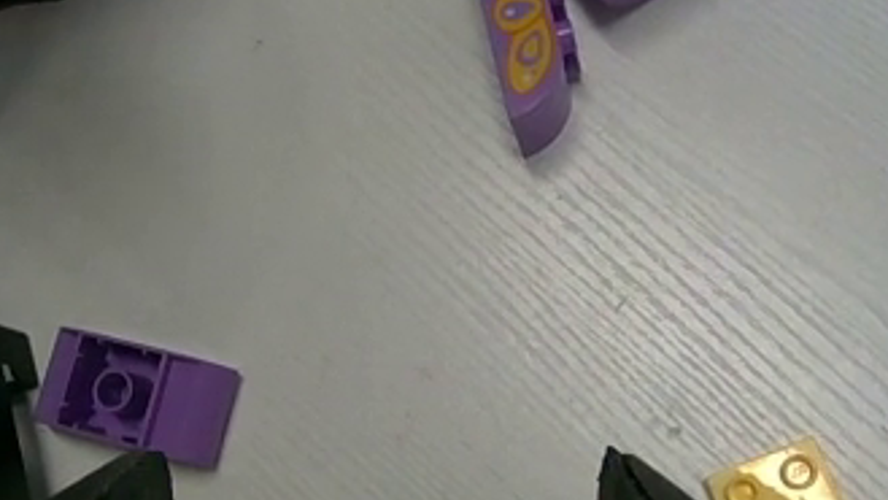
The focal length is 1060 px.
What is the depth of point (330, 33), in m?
0.353
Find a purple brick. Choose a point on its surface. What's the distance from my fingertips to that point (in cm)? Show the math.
Where the fingertips would meet: pixel (382, 477), depth ~ 14.9 cm
Purple brick: pixel (130, 395), depth ~ 32.6 cm
Forward = object depth - fingertip depth = 32.6 - 14.9 = 17.7 cm
Right of the fingertips ~ -8.5 cm
Down from the fingertips ~ -0.5 cm
Distance = sqrt(forward**2 + right**2 + down**2) = sqrt(17.7**2 + (-8.5)**2 + (-0.5)**2) = 19.6 cm
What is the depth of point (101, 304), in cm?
35.6
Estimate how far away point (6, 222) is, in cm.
37.0
